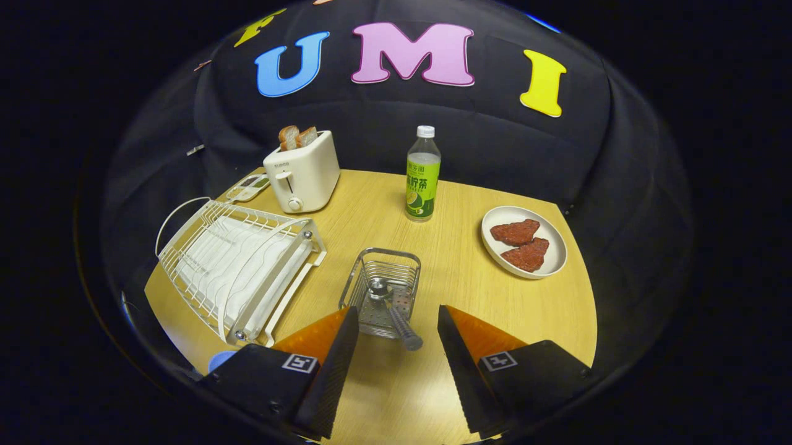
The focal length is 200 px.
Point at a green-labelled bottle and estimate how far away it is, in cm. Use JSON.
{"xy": [422, 176], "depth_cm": 33.0}
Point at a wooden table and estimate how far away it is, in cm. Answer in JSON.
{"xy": [458, 278], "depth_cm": 29.7}
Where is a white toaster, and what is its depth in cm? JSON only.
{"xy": [304, 173], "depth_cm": 35.4}
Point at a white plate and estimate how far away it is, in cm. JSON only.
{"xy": [553, 238], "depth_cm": 34.1}
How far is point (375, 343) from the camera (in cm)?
21.8
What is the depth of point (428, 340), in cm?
22.0
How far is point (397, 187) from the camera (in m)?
0.51
